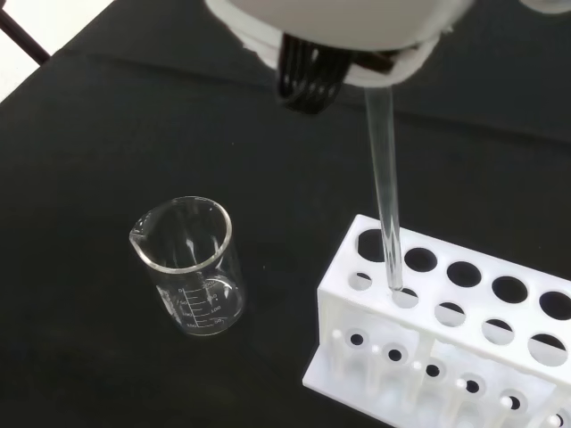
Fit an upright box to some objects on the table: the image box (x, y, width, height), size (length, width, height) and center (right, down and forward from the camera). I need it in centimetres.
1. clear glass beaker: [129, 197, 116, 138], [6.9, 6.6, 9.8], [-6.9, 4.5, 42.3] cm

